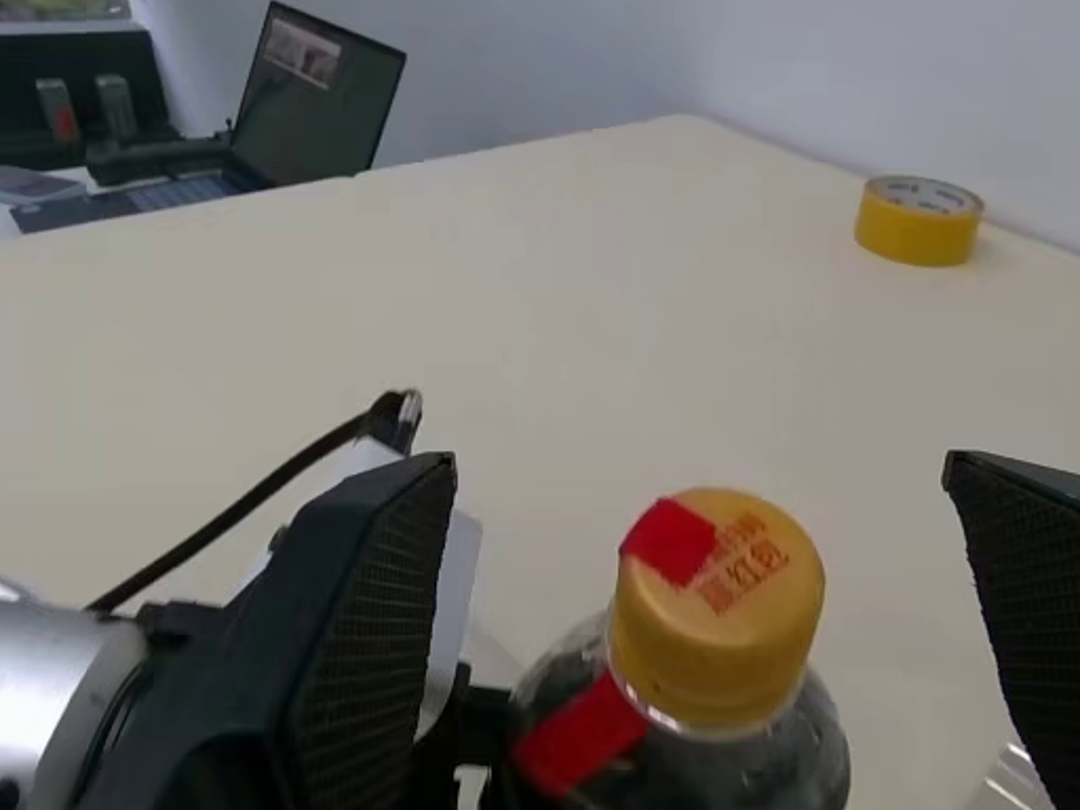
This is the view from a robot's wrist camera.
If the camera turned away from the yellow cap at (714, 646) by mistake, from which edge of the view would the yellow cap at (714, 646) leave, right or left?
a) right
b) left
a
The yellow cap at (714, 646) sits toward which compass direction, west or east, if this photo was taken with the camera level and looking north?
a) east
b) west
a
